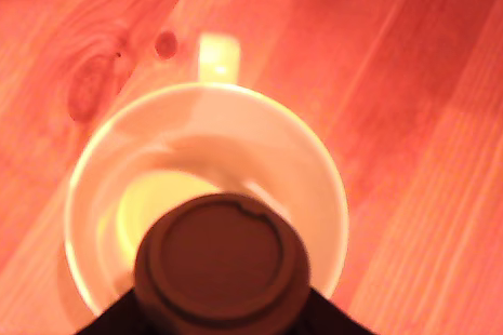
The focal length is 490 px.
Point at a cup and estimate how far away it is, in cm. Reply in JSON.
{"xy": [187, 142], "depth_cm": 19.0}
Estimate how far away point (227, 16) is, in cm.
23.7
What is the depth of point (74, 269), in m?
0.13
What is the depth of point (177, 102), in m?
0.15
